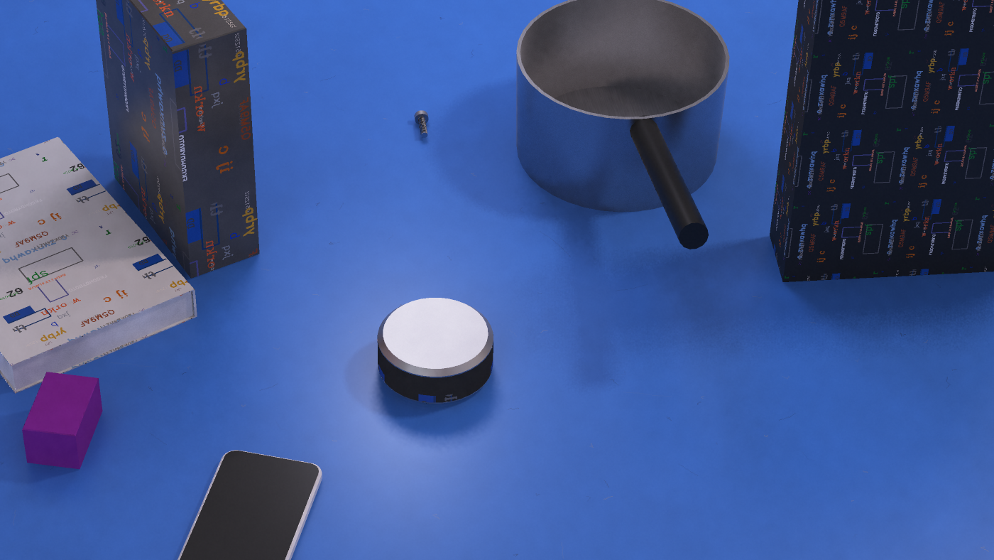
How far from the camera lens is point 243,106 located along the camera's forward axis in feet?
5.91

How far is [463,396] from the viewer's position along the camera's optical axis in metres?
1.78

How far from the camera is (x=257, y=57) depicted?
2.09 metres

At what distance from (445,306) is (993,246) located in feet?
1.41

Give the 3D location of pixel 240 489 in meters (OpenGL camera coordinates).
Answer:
(-0.179, -0.146, -1.700)

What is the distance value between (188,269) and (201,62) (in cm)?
19.1

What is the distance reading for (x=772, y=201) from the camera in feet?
6.44

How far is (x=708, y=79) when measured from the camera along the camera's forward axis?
6.571 ft

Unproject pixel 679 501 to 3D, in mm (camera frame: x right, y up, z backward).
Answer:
(128, -155, -1712)

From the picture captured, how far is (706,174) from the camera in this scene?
1.98 metres

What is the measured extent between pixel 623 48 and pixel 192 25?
432 millimetres

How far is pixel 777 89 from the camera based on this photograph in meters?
2.08

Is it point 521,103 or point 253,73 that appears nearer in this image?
point 521,103

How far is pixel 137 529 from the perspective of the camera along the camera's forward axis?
66.18 inches

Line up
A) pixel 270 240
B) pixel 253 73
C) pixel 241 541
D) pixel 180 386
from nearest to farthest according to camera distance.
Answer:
pixel 241 541 < pixel 180 386 < pixel 270 240 < pixel 253 73

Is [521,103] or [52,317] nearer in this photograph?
[52,317]

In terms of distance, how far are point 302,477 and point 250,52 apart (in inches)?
20.45
